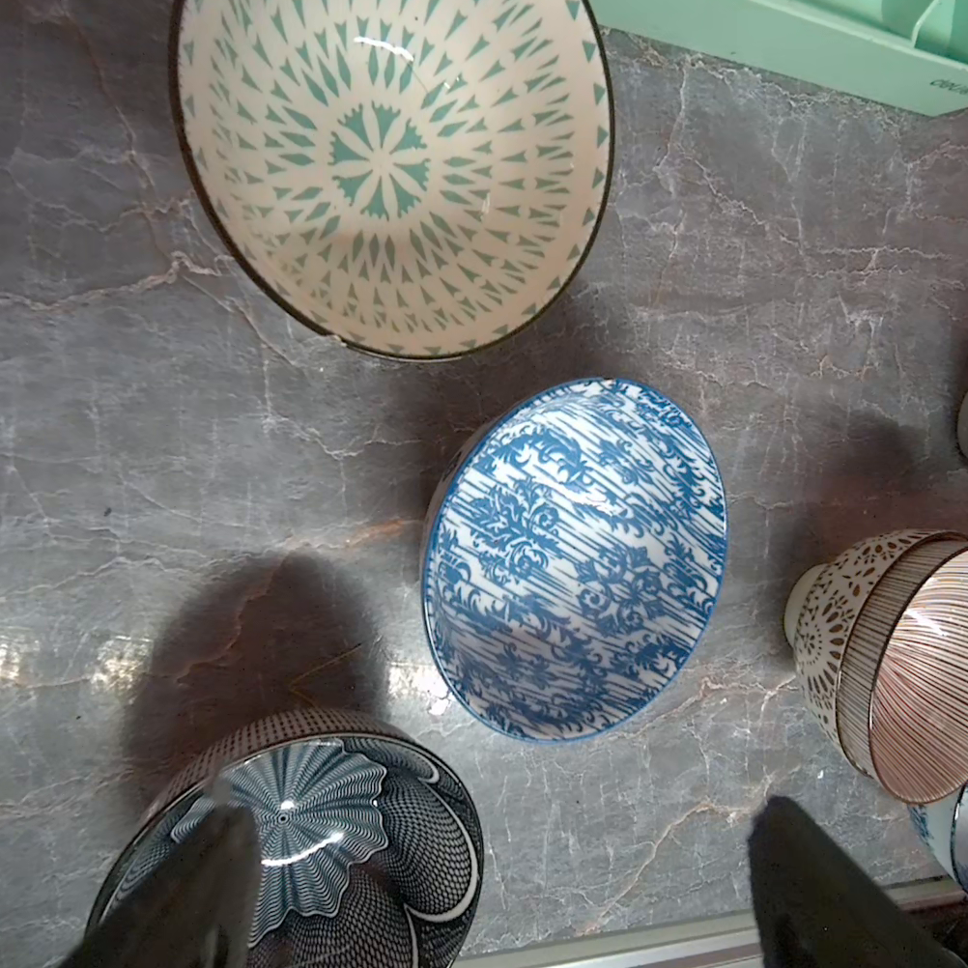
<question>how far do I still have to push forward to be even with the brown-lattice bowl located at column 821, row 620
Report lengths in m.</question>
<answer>0.168</answer>
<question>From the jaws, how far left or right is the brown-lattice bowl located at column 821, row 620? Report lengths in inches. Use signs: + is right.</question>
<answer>5.6</answer>
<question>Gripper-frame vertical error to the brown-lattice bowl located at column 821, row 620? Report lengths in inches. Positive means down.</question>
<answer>4.0</answer>
